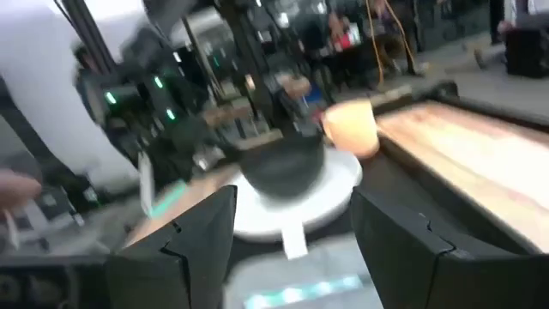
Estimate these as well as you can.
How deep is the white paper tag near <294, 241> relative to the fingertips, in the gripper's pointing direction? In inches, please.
About 7.4 in, forward only.
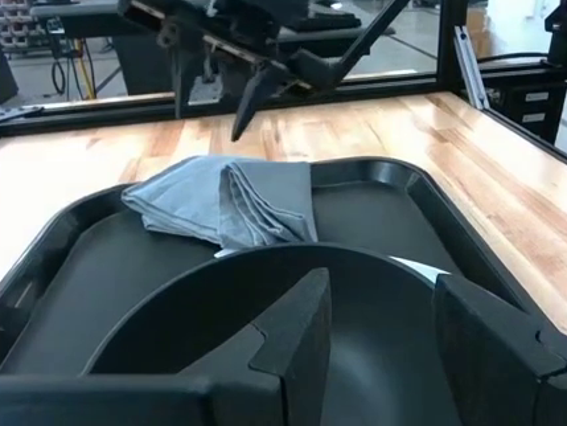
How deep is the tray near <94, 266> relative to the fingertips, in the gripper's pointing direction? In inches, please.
About 8.6 in, forward only.
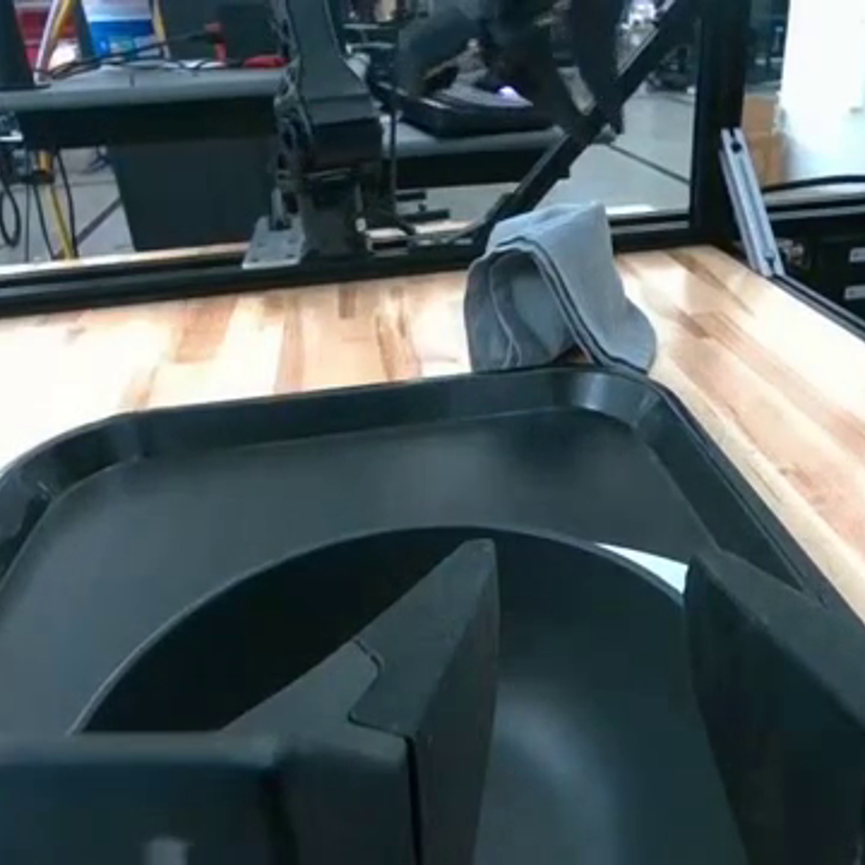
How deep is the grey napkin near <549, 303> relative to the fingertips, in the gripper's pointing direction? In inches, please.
About 16.6 in, forward only.
